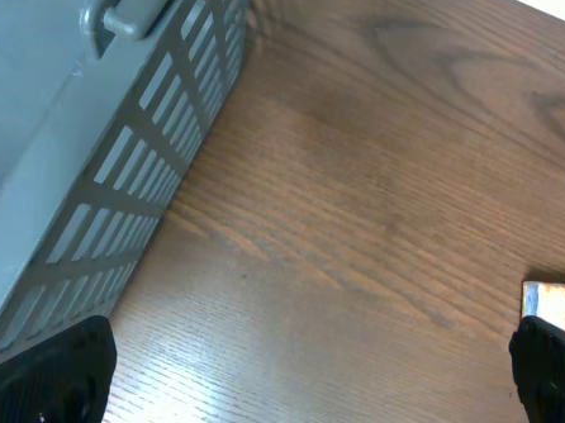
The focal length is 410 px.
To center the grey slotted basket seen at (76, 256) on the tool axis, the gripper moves 10.5 cm left and 3.4 cm down.
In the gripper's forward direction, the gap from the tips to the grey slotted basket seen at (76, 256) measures 8.4 cm.
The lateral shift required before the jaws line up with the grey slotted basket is 10.5 cm left.
